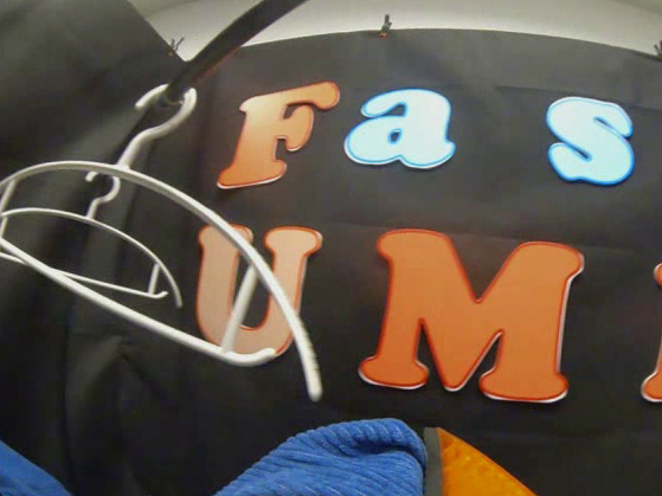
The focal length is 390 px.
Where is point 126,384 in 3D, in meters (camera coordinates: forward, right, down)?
(0.721, -0.480, 0.329)

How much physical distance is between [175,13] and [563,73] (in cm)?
202.8

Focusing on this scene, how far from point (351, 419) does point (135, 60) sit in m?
1.125

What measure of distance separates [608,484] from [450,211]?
0.625m

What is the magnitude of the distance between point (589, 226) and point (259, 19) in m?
0.615

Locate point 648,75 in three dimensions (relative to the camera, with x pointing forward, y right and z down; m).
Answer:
(0.597, 0.739, -0.514)

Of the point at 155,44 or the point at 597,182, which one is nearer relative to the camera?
the point at 597,182

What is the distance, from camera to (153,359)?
74.0cm

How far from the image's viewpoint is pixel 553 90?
650 millimetres

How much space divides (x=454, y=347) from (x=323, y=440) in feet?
1.615

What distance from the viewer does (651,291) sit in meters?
0.470

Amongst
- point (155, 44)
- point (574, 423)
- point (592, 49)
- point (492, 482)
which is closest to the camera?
point (492, 482)

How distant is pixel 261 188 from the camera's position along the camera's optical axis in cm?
75.4

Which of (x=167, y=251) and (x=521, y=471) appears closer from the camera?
(x=521, y=471)

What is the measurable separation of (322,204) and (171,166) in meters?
0.415

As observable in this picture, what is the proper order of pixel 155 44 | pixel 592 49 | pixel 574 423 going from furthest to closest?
1. pixel 155 44
2. pixel 592 49
3. pixel 574 423

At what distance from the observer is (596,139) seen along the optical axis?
0.583 meters

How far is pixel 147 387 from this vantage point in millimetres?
730

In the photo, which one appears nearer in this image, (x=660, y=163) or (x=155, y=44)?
(x=660, y=163)

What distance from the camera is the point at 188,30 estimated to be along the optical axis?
1.608 metres

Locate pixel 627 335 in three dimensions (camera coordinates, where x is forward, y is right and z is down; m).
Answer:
(0.464, 0.474, 0.161)

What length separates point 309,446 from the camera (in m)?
0.112

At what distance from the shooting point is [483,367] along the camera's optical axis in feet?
1.740
